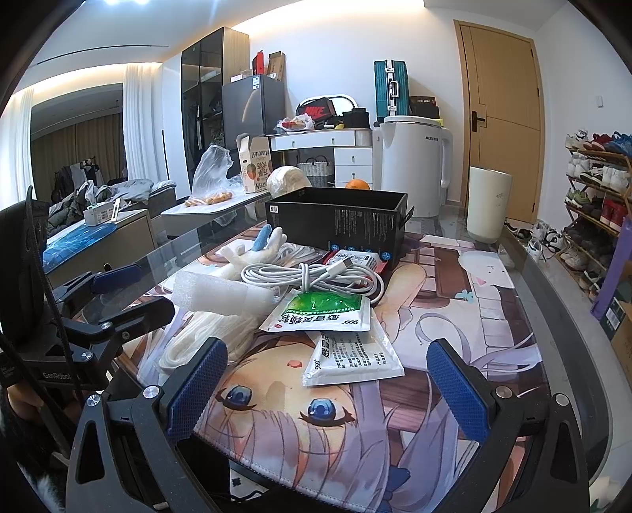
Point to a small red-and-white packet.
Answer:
(354, 259)

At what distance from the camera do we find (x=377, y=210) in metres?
0.258

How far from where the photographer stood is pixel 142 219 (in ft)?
1.981

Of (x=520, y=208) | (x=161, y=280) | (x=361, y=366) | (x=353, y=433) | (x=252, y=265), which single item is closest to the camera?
(x=353, y=433)

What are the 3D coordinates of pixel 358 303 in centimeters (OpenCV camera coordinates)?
(2.5, 2.5, 19.8)

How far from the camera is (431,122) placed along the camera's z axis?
39.7 centimetres

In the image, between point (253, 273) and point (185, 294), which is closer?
point (185, 294)

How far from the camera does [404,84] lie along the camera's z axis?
147.1 centimetres

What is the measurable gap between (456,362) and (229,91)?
2833mm

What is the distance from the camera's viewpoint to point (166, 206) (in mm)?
1631

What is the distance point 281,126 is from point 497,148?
215.5cm

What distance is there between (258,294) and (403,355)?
0.125 meters

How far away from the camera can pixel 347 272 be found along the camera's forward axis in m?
0.214

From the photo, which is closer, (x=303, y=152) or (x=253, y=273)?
(x=253, y=273)

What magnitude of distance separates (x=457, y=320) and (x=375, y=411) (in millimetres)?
122

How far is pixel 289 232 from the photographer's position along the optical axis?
31.9cm

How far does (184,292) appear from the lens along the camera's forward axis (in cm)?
13.2

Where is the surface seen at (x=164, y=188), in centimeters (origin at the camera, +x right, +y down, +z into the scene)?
(-133.7, -69.4, 156.6)
